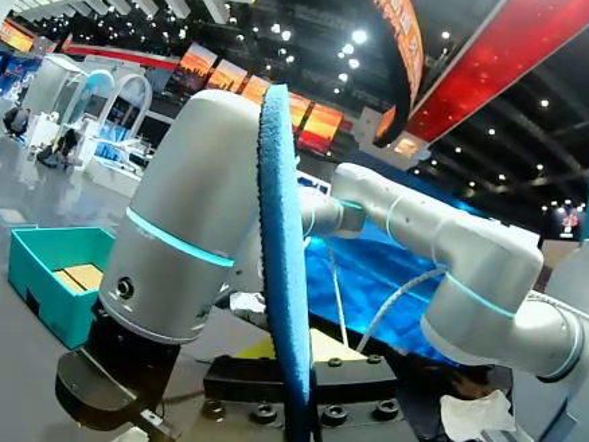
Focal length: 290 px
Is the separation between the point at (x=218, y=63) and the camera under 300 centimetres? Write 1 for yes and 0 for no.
0

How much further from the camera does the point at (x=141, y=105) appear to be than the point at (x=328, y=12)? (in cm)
about 107 centimetres

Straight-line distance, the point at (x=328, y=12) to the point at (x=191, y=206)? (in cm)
about 555 centimetres

